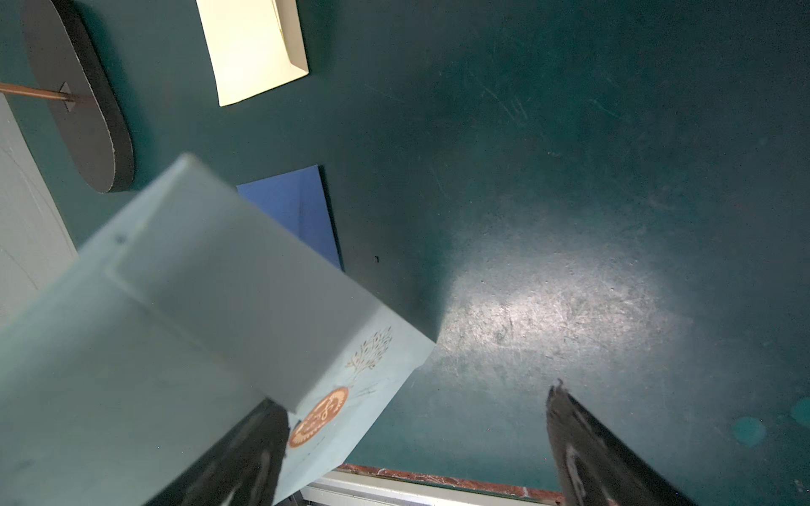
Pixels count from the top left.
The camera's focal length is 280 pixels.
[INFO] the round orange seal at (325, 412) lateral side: left
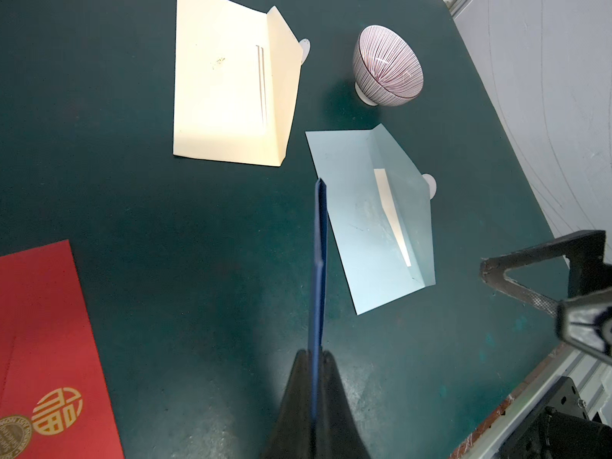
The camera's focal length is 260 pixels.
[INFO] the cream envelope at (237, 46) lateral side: left
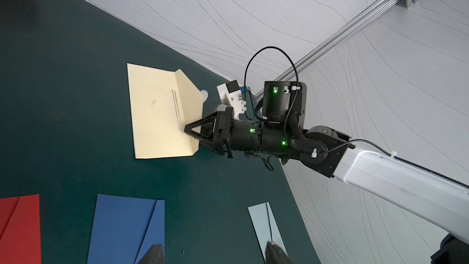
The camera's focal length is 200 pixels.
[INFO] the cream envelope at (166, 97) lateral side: left
